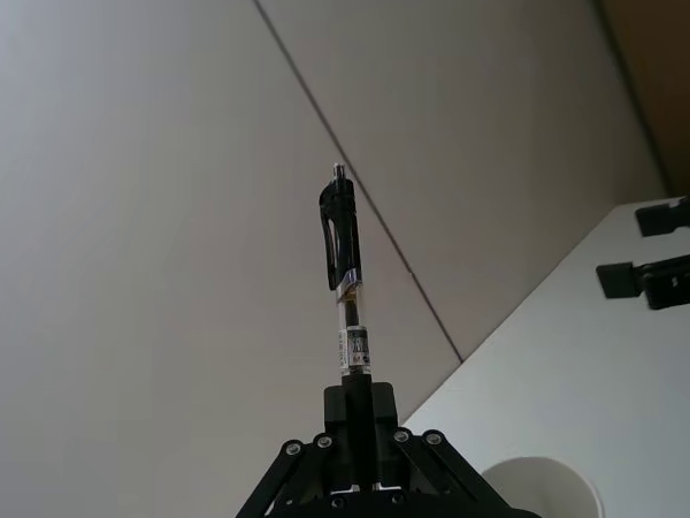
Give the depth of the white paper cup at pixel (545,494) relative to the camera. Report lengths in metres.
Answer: 0.291m
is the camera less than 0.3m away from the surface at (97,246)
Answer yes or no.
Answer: no
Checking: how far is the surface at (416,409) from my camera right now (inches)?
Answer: 23.4in
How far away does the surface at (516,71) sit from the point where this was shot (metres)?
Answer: 0.684m
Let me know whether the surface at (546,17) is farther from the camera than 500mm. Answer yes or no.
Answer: yes
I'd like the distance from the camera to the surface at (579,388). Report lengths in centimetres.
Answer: 48.6cm
